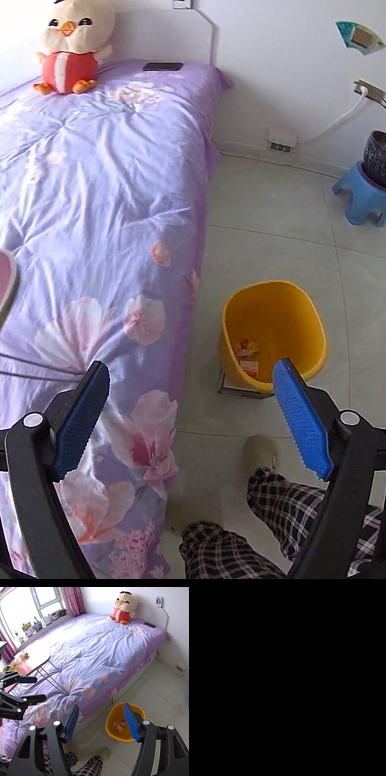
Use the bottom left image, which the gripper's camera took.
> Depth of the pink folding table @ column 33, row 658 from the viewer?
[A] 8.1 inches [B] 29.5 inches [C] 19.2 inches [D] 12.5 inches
D
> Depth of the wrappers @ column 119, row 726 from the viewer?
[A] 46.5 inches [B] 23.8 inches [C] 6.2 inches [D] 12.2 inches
B
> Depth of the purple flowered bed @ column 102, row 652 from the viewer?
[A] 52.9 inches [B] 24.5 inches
B
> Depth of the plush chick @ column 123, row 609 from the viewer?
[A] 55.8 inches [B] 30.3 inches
B
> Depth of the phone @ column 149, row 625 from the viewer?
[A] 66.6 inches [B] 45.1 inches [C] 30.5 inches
C
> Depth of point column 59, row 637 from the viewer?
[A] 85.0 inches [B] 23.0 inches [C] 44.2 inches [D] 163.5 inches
C
